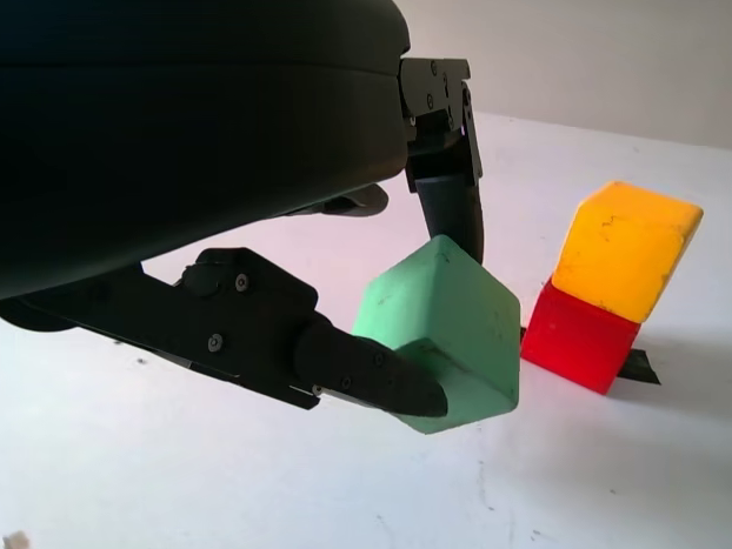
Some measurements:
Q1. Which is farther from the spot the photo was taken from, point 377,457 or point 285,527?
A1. point 377,457

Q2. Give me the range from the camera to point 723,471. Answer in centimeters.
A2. 20.4 cm

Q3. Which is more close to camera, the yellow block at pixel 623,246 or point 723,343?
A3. the yellow block at pixel 623,246

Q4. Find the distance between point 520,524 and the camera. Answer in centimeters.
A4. 17.8 cm

